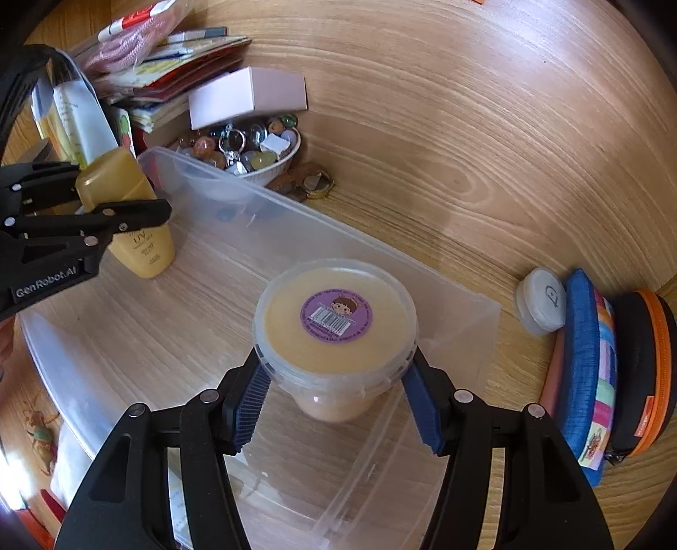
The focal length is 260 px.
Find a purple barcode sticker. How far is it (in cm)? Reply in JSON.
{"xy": [334, 314], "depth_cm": 10.2}
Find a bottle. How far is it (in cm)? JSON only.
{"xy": [132, 247], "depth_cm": 13.8}
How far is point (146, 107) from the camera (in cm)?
13.3
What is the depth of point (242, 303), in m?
0.176
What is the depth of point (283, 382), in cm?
8.7
